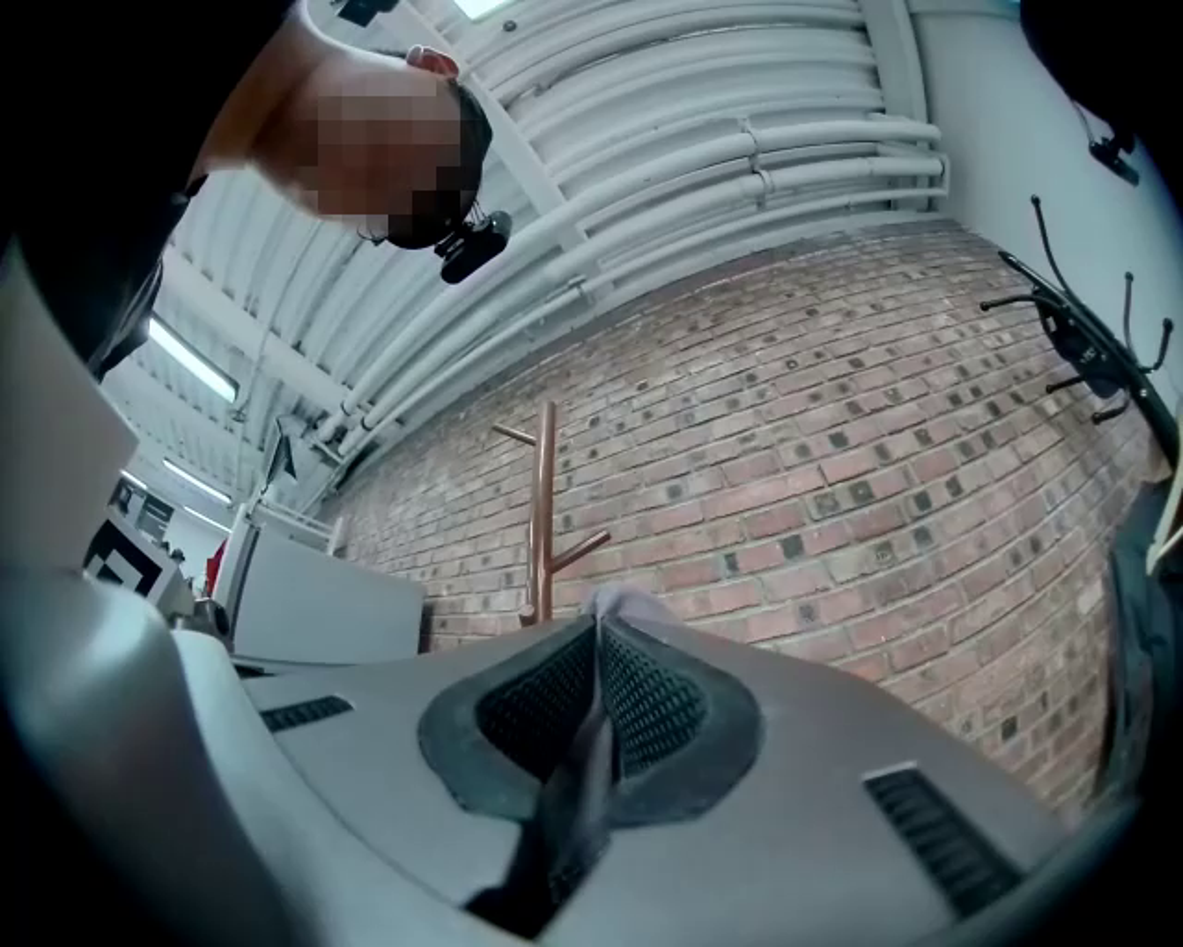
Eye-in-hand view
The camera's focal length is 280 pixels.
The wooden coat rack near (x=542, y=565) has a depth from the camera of 33.5 centimetres.
